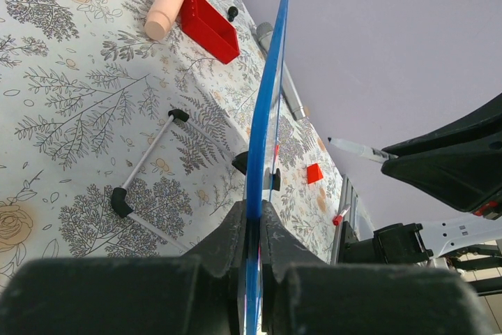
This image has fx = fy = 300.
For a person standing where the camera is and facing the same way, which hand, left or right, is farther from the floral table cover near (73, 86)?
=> Right
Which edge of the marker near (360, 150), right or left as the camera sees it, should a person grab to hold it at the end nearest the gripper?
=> Left
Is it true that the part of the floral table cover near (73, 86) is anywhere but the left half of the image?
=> No
